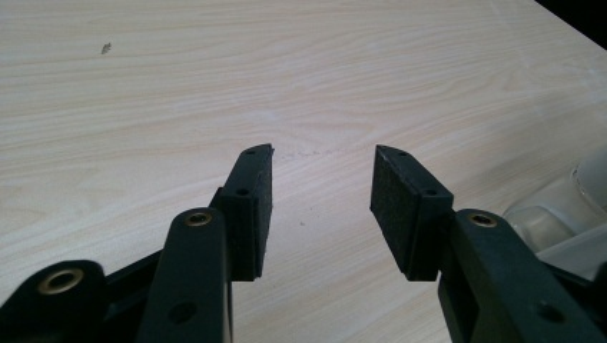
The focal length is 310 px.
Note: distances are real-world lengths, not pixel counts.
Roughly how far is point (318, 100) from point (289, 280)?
16.1 cm

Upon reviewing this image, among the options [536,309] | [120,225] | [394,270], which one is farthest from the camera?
[394,270]

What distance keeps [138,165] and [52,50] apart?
0.133 metres

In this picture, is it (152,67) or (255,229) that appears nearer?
(255,229)

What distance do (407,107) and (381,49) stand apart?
9.3 centimetres

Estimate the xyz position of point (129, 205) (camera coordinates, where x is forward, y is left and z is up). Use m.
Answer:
(0.188, 0.106, -0.020)

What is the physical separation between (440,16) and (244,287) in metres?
0.447

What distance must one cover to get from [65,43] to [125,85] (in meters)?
0.067

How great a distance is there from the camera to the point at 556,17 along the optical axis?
1.746ft

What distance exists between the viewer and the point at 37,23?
0.837 ft

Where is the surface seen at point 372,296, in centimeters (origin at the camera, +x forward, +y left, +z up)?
(18.9, -4.2, -7.6)

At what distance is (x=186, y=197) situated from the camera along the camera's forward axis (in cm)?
19.9

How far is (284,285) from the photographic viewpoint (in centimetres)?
18.1

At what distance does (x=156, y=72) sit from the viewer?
0.835 feet

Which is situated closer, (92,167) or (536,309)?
(536,309)

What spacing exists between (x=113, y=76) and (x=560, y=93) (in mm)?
492

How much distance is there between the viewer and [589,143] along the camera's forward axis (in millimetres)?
338

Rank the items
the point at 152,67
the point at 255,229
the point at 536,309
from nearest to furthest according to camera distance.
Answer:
the point at 536,309 < the point at 255,229 < the point at 152,67

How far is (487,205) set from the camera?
0.829 feet

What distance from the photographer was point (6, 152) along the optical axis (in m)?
0.190

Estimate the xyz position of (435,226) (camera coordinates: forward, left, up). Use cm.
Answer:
(8.1, -3.5, -1.4)

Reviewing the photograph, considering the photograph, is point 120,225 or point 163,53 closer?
point 120,225

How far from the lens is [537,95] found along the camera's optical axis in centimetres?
37.1
